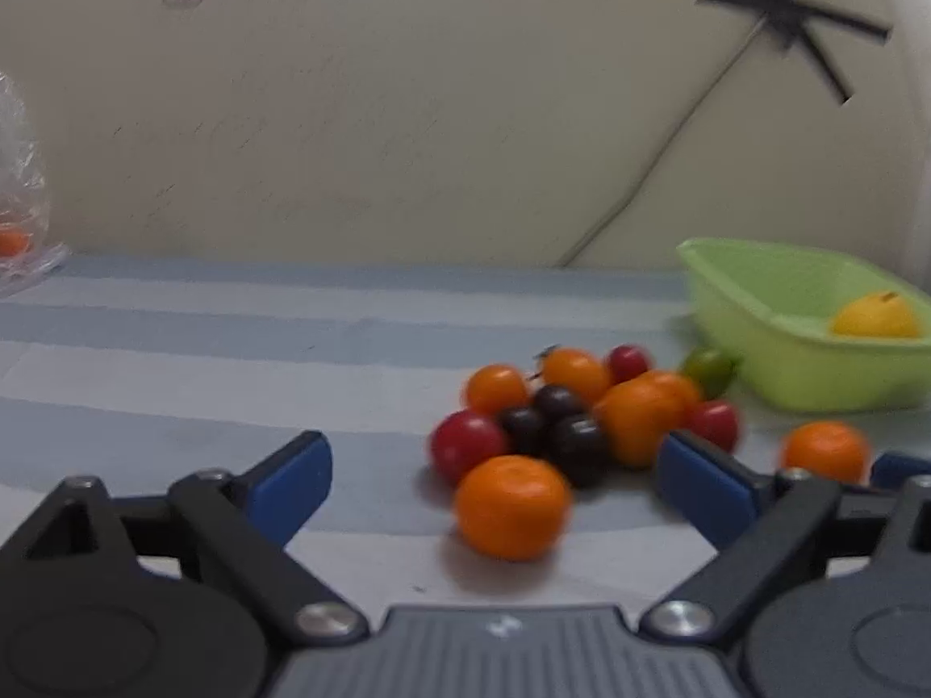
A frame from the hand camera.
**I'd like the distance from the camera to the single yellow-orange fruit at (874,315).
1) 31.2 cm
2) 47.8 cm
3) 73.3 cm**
1)

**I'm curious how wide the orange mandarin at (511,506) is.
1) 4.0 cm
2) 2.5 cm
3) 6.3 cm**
1)

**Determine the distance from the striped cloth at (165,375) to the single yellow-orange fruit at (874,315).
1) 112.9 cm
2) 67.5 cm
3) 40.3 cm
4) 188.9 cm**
3)

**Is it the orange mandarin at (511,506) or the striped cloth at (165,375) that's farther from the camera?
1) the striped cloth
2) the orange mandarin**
1)

